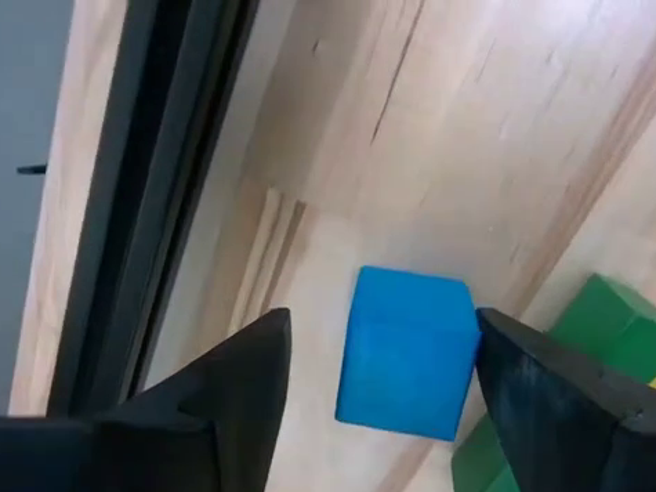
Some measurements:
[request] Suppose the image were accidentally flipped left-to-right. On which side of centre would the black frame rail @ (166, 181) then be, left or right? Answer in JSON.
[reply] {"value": "right"}
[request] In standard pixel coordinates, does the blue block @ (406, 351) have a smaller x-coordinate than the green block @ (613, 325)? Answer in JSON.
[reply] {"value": "yes"}
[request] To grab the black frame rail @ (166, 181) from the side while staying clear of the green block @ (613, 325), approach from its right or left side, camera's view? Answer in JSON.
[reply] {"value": "left"}
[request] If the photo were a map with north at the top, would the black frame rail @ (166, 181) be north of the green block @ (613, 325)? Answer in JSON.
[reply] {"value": "yes"}
